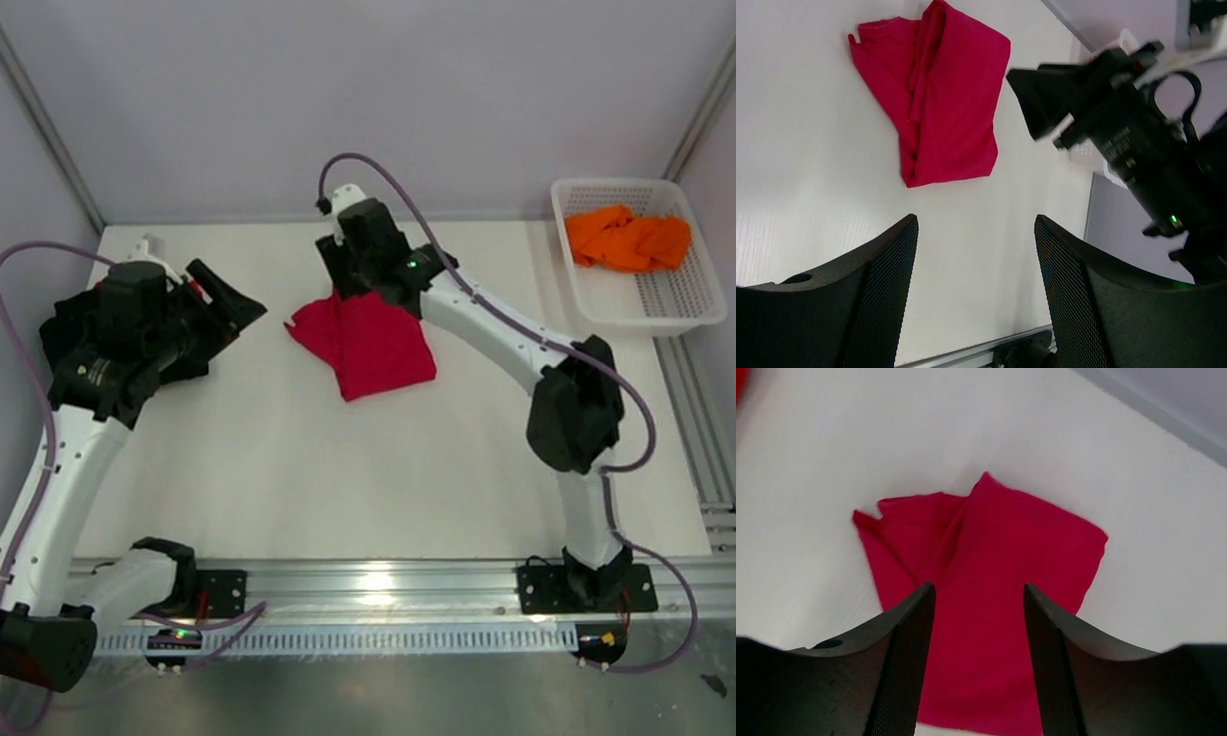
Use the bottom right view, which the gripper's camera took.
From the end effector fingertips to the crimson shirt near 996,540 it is 155 mm.
